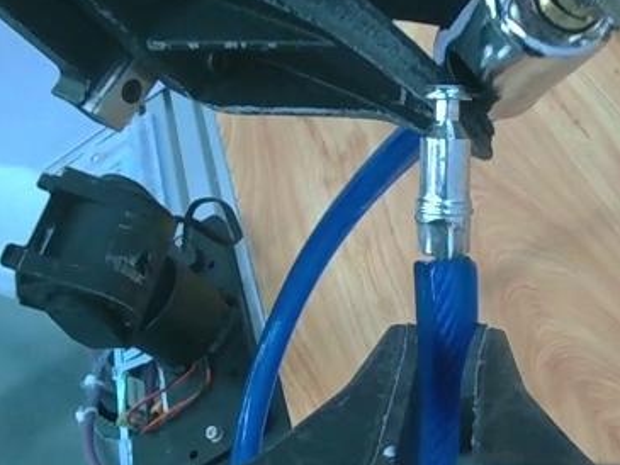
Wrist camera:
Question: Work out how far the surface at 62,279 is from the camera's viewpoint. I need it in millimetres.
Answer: Roughly 418 mm

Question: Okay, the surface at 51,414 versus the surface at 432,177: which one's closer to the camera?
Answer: The surface at 432,177

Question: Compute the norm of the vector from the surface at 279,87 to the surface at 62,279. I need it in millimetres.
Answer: Roughly 275 mm

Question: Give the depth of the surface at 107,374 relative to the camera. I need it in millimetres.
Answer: Roughly 579 mm

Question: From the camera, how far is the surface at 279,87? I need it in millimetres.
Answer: Roughly 178 mm

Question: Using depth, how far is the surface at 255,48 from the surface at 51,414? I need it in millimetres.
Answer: Roughly 500 mm

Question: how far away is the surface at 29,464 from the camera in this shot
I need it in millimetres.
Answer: Roughly 575 mm

